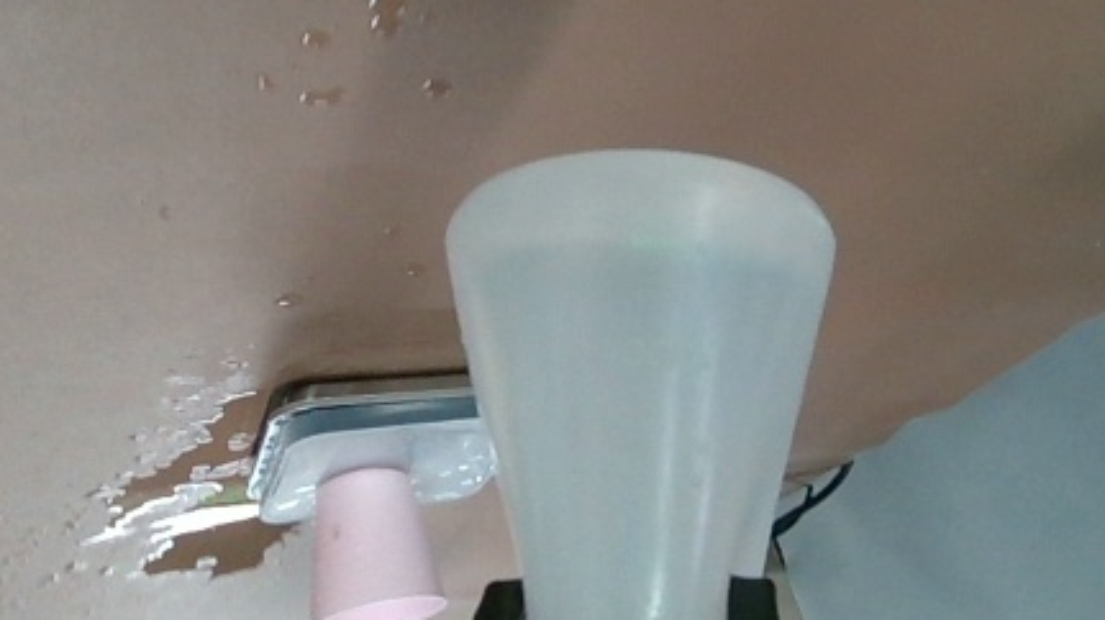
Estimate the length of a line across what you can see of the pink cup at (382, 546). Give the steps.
Real size ≈ 6.0 cm
Opposite edges: (317, 563), (424, 536)
Size in the image = √((424 − 317)² + (563 − 536)²) = 110 px
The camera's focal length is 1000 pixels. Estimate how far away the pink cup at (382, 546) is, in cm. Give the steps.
Depth = focal length × real size ÷ size in the image = 1000 × 6.0 ÷ 110 = 54.5 cm
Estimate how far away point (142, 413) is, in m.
0.541
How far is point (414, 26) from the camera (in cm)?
34.3
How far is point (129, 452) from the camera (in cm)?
58.0
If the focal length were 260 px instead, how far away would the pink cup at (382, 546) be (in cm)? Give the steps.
Depth = focal length × real size ÷ size in the image = 260 × 6.0 ÷ 110 = 14.2 cm
